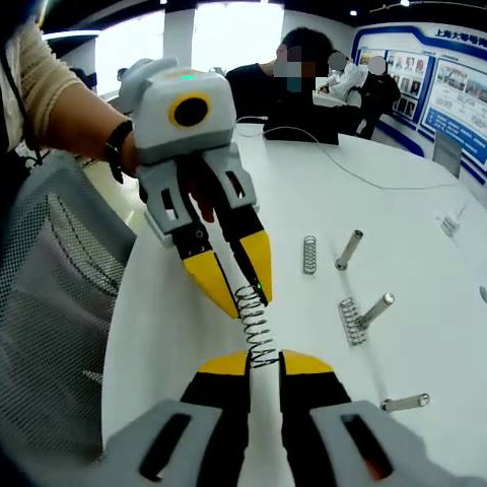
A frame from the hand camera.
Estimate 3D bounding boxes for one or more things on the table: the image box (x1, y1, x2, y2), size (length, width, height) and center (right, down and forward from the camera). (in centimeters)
- silver metal rod: [357, 293, 395, 330], [1.2, 0.9, 5.7], [12.2, 6.8, 16.9] cm
- silver metal rod: [335, 229, 363, 270], [1.4, 1.1, 5.5], [12.0, 0.9, 22.5] cm

